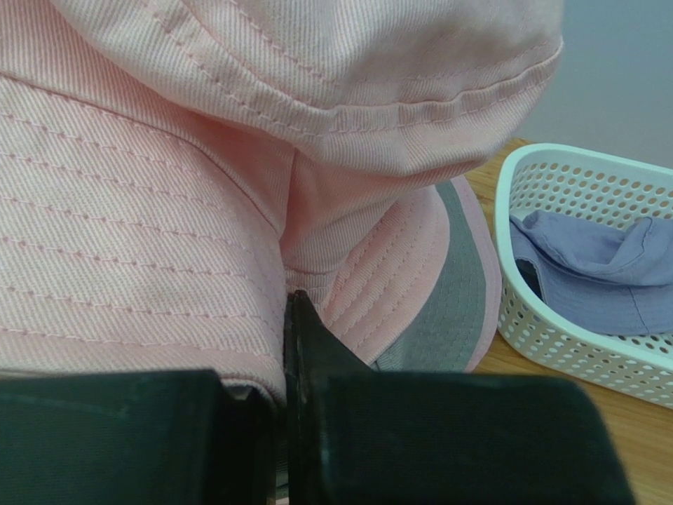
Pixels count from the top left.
1. Pixel <146, 257> from pixel <383, 187>, distance? [cm]
approx. 6.9 cm
2. depth of pixel <643, 32>
[cm]
approx. 52.4 cm
3. What's the difference between how far pixel <645, 172> is and how far pixel <383, 187> is from the camera? [cm]
approx. 36.0 cm
4. Let me know the depth of pixel <622, 423>. [cm]
approx. 39.8 cm
5. What depth would a depth sensor at the camera report for pixel <146, 257>? [cm]
approx. 8.2 cm
